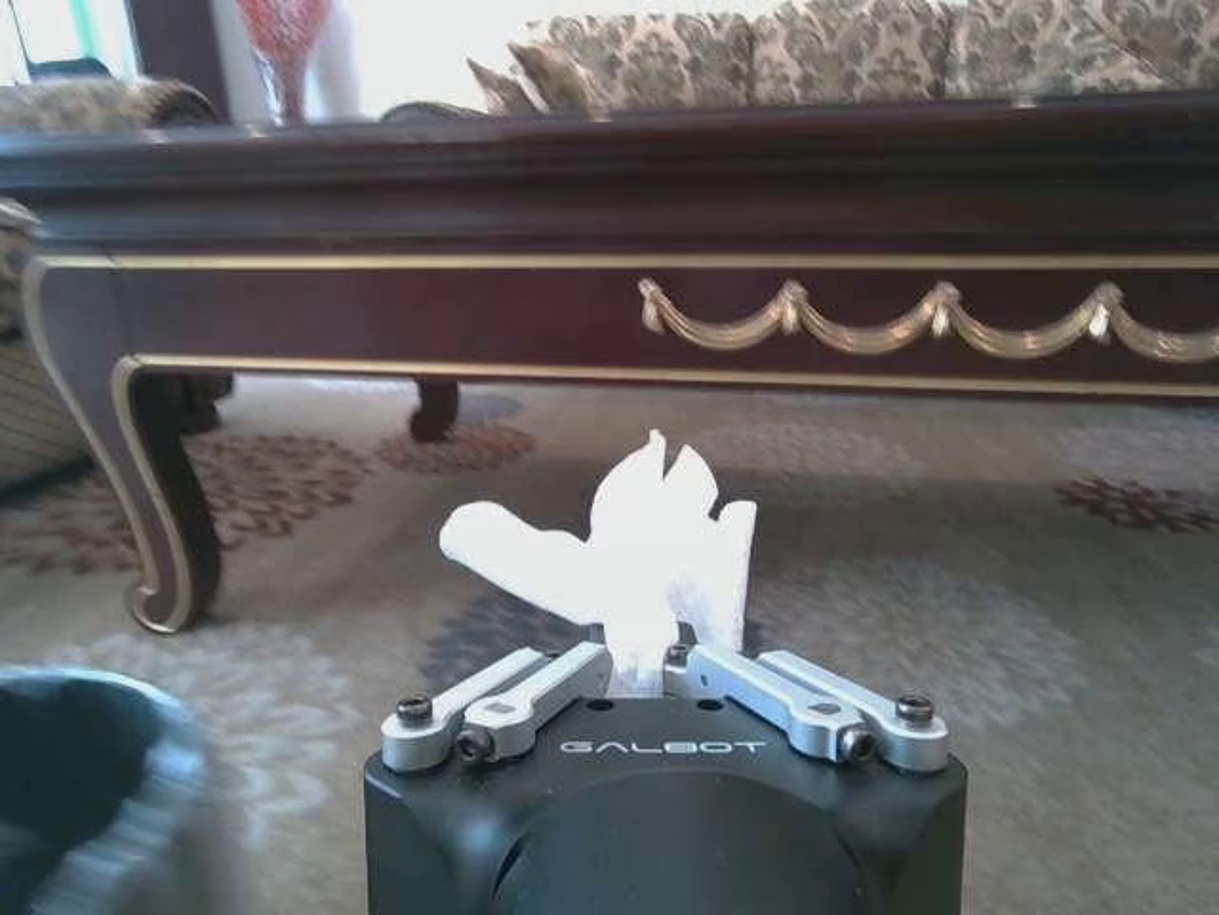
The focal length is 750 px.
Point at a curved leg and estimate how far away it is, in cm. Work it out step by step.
Pixel: (120, 405)
Edges: (66, 269), (195, 616)
Span in pixels = sqrt((195 - 66)^2 + (616 - 269)^2) = 370 px
True span ≈ 37.8 cm
Distance = focal length * true span / span in pixels = 750 * 37.8 / 370 = 76.6 cm
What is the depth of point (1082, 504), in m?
1.12
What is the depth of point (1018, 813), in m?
0.57
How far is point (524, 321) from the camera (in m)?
0.62
